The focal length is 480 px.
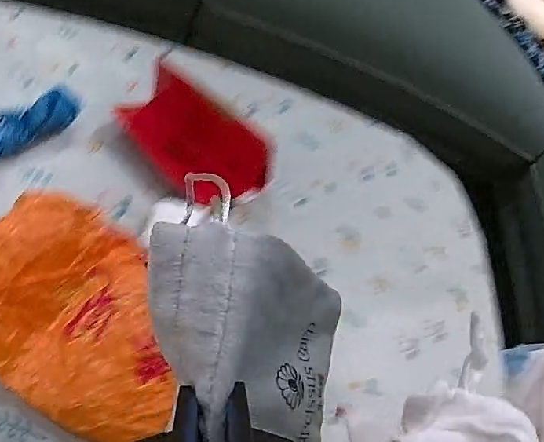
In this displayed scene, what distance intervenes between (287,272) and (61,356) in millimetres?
113

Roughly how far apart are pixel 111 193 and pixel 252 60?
1.778ft

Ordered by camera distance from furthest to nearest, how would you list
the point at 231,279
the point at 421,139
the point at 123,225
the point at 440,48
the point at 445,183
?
the point at 421,139 > the point at 440,48 > the point at 445,183 > the point at 123,225 > the point at 231,279

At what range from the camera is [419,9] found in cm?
75.3

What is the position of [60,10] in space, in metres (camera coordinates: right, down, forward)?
(-0.314, -0.337, 0.649)

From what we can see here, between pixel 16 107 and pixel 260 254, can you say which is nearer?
pixel 260 254

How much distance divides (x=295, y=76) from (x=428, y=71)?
0.220 metres

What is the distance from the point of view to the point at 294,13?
2.217 ft

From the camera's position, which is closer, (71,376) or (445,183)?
(71,376)

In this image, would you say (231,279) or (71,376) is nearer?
(231,279)

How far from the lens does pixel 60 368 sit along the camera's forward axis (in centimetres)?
18.0

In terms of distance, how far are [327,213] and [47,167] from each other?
17.9 cm

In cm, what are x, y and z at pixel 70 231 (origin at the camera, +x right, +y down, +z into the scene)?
(-8.9, 0.4, 20.1)

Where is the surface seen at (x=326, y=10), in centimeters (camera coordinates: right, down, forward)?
(8.8, -31.9, 68.1)

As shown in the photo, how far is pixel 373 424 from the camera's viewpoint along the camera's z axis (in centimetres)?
24.8

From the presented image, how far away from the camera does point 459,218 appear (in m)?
0.389

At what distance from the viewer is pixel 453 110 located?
78.7cm

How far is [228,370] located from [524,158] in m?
0.907

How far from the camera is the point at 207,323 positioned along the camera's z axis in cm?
11.4

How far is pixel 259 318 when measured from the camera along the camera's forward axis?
0.124m

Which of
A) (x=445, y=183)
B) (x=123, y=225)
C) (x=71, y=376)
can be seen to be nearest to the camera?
(x=71, y=376)

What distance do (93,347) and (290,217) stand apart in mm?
156

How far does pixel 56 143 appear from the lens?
0.262 metres
